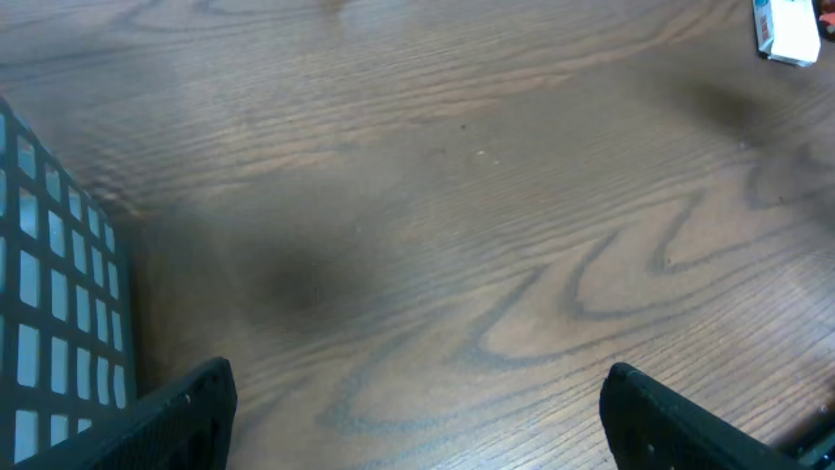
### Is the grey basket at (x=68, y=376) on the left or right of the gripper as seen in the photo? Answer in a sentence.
Relative to the gripper, the grey basket at (x=68, y=376) is on the left.

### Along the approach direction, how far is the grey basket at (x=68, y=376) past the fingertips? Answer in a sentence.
The forward offset of the grey basket at (x=68, y=376) from the gripper's fingertips along the approach axis is 7.9 cm.

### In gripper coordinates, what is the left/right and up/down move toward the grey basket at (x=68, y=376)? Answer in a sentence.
The in-plane displacement from the gripper axis to the grey basket at (x=68, y=376) amounts to 16.8 cm left and 7.7 cm down.

